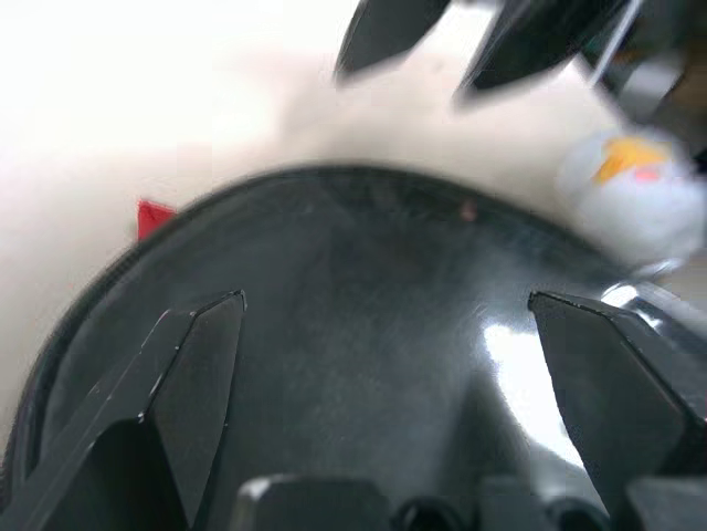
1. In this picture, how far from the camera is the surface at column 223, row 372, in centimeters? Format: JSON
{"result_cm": 8.7}
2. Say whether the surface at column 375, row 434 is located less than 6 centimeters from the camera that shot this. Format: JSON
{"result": false}
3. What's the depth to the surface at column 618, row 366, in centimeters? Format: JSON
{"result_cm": 7.2}
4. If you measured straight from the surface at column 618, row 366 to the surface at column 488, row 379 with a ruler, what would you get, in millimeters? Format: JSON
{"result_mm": 66}
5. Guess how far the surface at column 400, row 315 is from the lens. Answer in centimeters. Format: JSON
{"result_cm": 14.8}
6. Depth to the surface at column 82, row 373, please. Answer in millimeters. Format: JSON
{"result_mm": 109}
